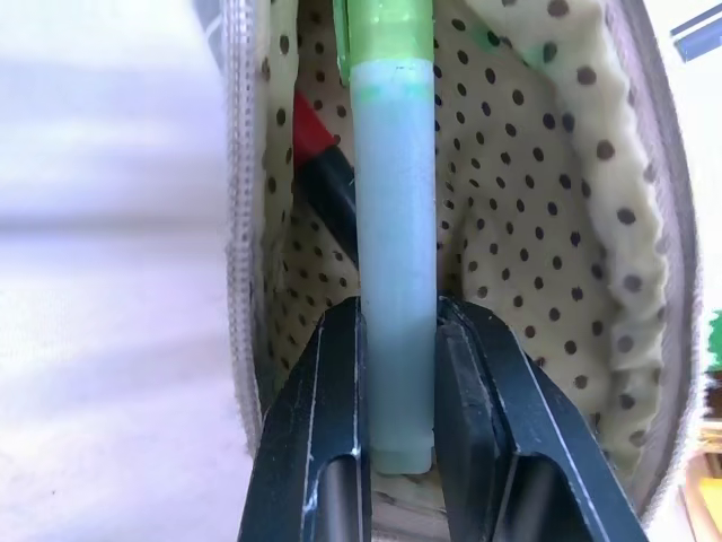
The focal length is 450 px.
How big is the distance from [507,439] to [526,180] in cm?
6.3

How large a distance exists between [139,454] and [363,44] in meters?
0.125

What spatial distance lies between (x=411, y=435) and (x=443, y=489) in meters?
0.013

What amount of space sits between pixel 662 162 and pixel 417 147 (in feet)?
0.131

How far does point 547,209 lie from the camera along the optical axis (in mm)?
97

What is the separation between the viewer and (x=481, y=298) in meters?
0.111

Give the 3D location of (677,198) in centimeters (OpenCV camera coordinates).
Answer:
(5.4, -1.2, 7.3)

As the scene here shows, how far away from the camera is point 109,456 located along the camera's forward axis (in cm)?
12.5

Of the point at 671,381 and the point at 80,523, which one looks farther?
the point at 80,523

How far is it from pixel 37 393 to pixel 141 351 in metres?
0.028

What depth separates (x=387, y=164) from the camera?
0.078 m

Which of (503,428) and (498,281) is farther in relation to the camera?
(498,281)

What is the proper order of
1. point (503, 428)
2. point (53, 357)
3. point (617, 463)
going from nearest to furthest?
1. point (503, 428)
2. point (617, 463)
3. point (53, 357)

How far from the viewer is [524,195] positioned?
103 millimetres

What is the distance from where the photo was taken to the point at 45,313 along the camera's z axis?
12.5 cm

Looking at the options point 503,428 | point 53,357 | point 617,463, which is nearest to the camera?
point 503,428

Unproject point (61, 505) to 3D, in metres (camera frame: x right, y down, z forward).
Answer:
(-0.077, 0.062, 0.116)

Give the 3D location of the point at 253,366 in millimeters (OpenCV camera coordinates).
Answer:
(-19, 18, 82)

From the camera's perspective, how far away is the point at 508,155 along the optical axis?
10.4cm

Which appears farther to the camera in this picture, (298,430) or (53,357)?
(53,357)

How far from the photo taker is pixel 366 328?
8.4cm

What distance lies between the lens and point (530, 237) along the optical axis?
9.7 cm

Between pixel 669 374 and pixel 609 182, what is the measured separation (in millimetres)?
38
